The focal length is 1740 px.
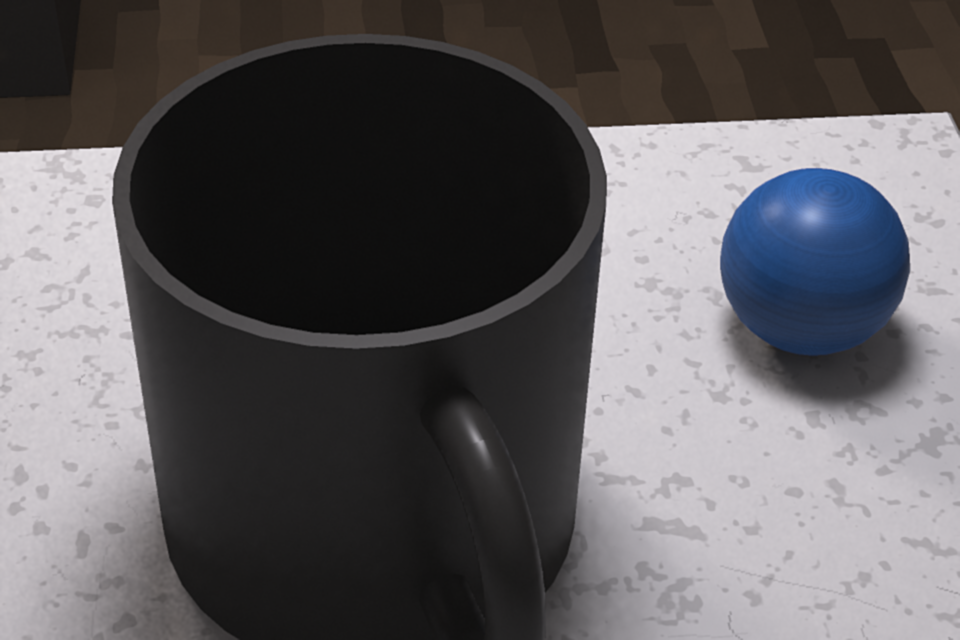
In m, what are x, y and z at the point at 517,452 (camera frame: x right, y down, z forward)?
(0.007, 0.024, 0.311)

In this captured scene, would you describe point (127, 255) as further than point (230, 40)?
No

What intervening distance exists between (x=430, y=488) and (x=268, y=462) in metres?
0.029

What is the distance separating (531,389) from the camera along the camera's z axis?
30.2 centimetres

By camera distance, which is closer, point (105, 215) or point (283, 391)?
point (283, 391)

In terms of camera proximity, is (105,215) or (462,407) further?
(105,215)

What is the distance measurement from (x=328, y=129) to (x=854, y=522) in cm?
13.9

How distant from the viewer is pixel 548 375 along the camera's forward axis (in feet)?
0.999

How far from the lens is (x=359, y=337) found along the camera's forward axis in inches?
11.00

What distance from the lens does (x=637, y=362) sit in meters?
0.403

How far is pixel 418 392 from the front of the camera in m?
0.287

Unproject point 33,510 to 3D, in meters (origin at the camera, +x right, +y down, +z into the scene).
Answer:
(-0.094, 0.040, 0.367)

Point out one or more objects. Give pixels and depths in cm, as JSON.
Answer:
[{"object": "mug", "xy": [358, 426], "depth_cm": 29.0}]

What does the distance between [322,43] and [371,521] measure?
95 millimetres

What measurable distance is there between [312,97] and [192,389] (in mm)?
75

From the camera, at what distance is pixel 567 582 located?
1.170 feet

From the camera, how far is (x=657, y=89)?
193.4 cm

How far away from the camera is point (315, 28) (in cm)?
200.2
